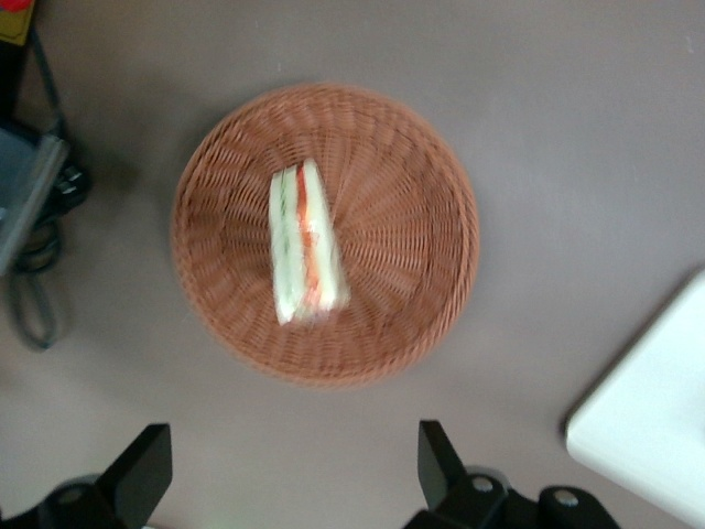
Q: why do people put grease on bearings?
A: It cuts friction and wear and helps keep out dirt and moisture.
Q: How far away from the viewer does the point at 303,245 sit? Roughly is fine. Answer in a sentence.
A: In camera coordinates, the point at 303,245 has a depth of 363 millimeters.
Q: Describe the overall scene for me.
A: A wrapped sandwich with an orange and green filling sits in a round woven brown basket on a plain grey surface. Two black gripper fingers show along the bottom edge, with a white rounded-corner object at the right. Some dark equipment and a coiled black cable are at the left.
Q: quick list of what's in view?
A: A woven basket, a wrapped sandwich, black gripper fingers, a white object with a rounded corner, and a black cable beside some equipment.
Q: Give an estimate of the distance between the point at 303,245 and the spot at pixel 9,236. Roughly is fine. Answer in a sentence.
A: distance from the point at 303,245 to the spot at pixel 9,236 is roughly 271 millimeters
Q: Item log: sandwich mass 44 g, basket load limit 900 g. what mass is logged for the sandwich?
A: 44 g
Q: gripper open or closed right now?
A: Open, fingers well apart.
